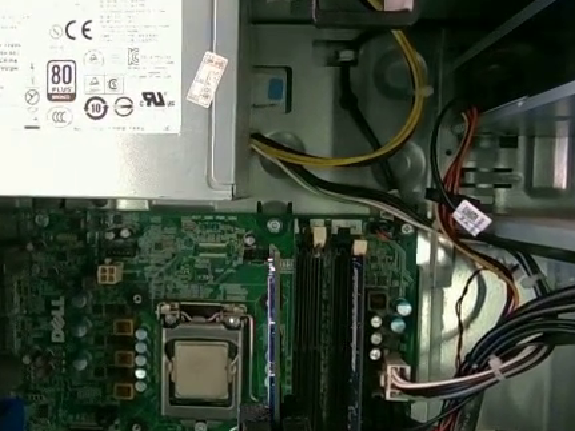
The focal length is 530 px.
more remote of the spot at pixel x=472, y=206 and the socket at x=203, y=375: socket at x=203, y=375
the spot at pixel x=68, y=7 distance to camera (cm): 14.8
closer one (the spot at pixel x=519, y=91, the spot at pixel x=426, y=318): spot at pixel x=519, y=91
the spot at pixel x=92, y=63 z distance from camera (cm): 14.9
